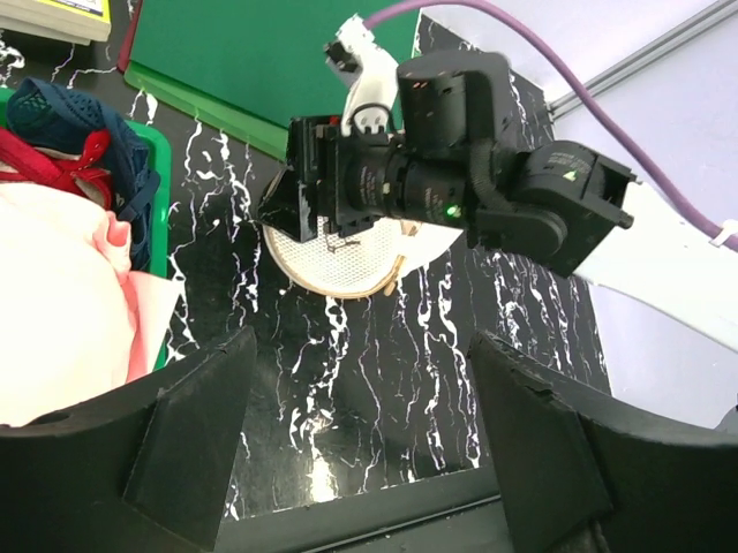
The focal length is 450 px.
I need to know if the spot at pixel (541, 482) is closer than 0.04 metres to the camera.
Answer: No
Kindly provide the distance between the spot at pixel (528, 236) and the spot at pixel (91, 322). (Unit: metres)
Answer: ~0.273 metres
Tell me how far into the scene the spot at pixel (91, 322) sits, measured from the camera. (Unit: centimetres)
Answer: ~27.1 centimetres
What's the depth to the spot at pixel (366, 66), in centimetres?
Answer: ~32.9 centimetres
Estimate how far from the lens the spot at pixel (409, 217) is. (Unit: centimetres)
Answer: ~33.6 centimetres
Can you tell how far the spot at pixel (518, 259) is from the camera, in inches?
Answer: ~28.0 inches
